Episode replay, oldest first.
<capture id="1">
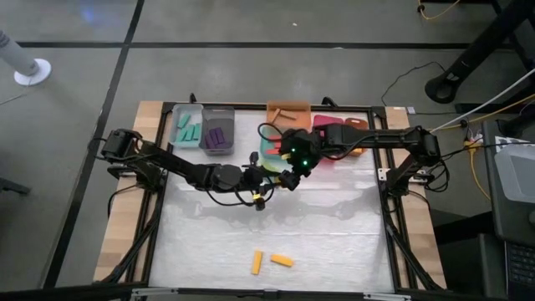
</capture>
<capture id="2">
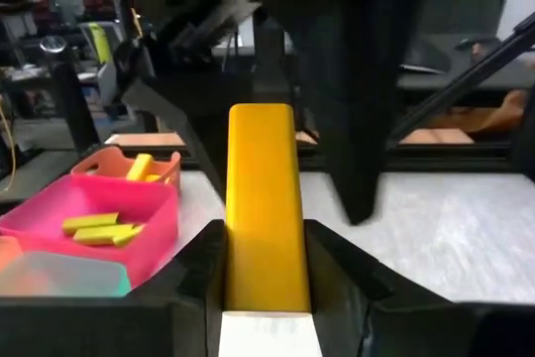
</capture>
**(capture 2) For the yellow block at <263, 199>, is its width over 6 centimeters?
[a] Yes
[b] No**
b

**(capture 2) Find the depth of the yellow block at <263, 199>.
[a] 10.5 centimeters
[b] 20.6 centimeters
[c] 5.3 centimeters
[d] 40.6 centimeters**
a

